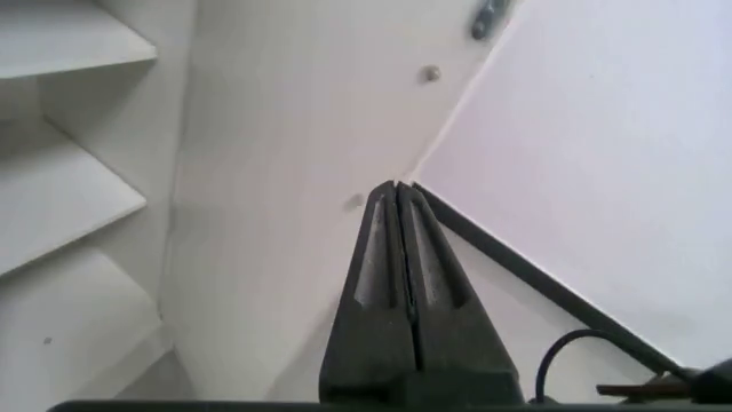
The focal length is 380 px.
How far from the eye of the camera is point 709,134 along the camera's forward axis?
504 millimetres

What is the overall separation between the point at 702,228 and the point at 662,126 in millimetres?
165

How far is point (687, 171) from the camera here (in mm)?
524

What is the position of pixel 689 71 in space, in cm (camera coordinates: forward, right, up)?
(48.7, 43.0, 18.2)

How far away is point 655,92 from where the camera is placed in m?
0.499

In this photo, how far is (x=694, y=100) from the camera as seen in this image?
49.2 centimetres

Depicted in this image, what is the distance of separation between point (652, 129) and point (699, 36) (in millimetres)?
123

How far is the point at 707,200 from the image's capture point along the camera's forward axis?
1.728 feet

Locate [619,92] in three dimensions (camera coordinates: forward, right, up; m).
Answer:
(0.512, 0.353, 0.162)

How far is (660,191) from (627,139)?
9.5 centimetres

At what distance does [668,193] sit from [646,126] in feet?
0.358

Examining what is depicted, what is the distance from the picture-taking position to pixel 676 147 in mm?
518

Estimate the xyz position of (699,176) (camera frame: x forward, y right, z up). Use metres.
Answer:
(0.523, 0.476, 0.045)

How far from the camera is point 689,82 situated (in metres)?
0.490

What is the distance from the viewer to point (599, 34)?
503 mm

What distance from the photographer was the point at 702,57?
1.575 feet
